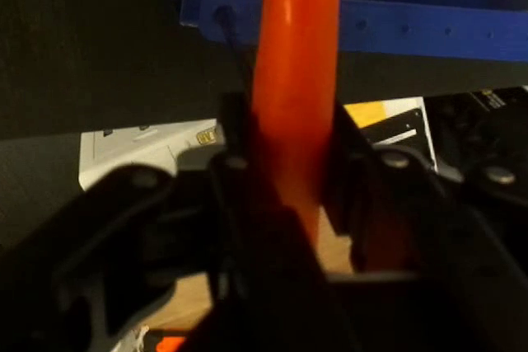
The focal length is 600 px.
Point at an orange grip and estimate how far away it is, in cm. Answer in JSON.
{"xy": [295, 73], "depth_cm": 14.2}
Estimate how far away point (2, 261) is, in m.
0.096
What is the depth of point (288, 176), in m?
0.145
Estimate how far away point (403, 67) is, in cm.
37.0
